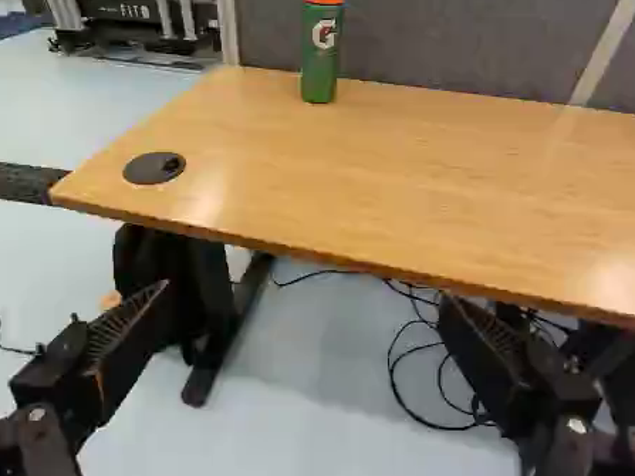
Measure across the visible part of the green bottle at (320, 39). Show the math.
Physical size ~ 7.2 cm
Edges: (302, 39), (339, 41)
Size in pixels = sqrt((339 - 302)**2 + (41 - 39)**2) = 37 px
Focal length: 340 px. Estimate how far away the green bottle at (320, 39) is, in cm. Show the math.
Depth = focal length * physical size / size in pixels = 340 * 7.2 / 37 = 66.2 cm
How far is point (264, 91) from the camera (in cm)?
77.8
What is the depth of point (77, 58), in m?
3.08
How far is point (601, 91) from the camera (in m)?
0.76
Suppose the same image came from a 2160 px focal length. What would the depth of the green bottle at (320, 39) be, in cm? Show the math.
Depth = focal length * physical size / size in pixels = 2160 * 7.2 / 37 = 420.3 cm
